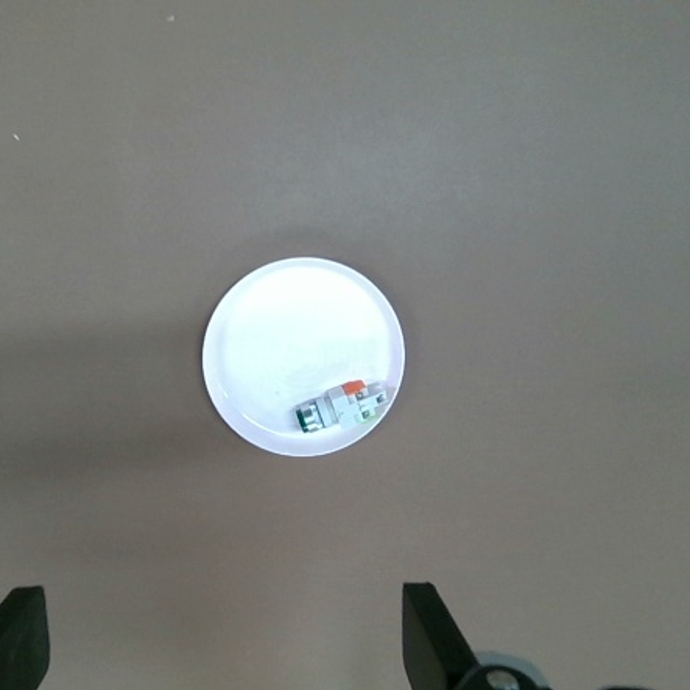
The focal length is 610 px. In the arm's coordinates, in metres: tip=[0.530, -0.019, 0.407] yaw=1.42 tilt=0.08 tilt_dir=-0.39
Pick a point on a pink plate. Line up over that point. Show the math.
Pink plate: at (278, 335)
Spot straight below the gripper: (257, 354)
Error right in the image ≈ 0.020 m
Error up in the image ≈ 0.017 m
Image right, in the arm's axes = (cos(yaw), sin(yaw)) = (cos(1.42), sin(1.42)) = (0.150, 0.989)
Image up, in the arm's axes = (-sin(yaw), cos(yaw)) = (-0.989, 0.150)
Move = error right × image right + error up × image up = 0.020 × (0.150, 0.989) + 0.017 × (-0.989, 0.150) = (-0.014, 0.022) m
New position = tip + move = (0.530, -0.019) + (-0.014, 0.022) = (0.516, 0.003) m
Distance to move = √((-0.014)² + 0.022²) = 0.026 m
Lined up to begin with (within 0.02 m)? 0.026 ≥ 0.02, so no
